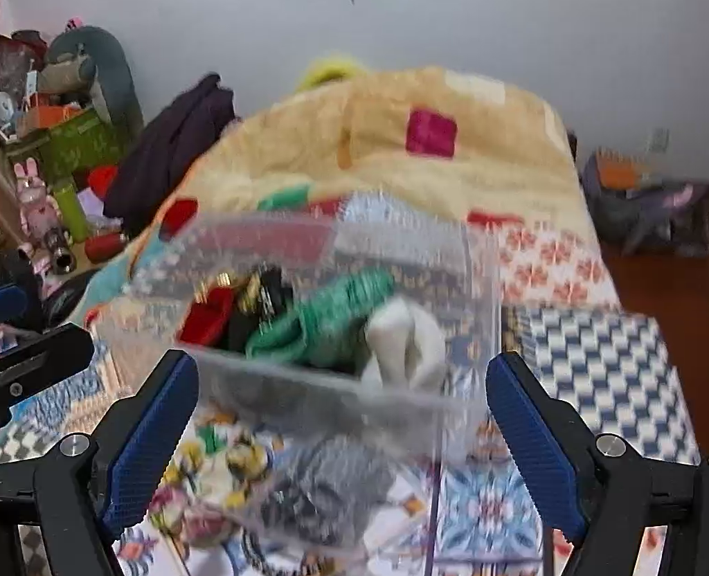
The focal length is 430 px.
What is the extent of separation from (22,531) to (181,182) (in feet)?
2.425

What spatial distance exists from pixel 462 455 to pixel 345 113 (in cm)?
63.0

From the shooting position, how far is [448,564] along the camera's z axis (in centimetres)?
20.1

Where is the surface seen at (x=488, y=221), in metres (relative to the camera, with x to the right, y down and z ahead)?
(0.185, -0.088, 0.565)

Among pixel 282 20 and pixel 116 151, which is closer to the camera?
pixel 282 20

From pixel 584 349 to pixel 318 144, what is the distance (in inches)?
22.47

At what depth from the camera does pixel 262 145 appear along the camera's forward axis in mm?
777

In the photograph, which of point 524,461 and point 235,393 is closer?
point 524,461

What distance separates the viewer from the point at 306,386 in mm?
229

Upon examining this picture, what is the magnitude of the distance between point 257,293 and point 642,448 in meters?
0.289

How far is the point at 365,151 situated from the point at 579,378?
0.532 meters

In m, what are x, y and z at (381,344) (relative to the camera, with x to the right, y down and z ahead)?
(0.014, 0.029, 0.219)

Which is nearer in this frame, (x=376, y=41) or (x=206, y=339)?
(x=206, y=339)

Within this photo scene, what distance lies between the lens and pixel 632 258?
120.1 centimetres

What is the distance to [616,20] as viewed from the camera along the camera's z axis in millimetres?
1075

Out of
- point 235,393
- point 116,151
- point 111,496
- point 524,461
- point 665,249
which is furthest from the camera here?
point 116,151

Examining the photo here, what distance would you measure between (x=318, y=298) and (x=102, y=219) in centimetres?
101.5

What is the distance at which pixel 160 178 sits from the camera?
0.820 m

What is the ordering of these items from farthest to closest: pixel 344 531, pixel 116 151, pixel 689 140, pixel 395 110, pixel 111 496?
pixel 116 151 → pixel 689 140 → pixel 395 110 → pixel 344 531 → pixel 111 496

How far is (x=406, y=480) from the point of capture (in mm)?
247

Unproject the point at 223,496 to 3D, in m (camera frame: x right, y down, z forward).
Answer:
(-0.075, 0.124, 0.224)

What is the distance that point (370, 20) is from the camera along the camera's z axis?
1.285 metres

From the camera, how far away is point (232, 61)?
1.463 m
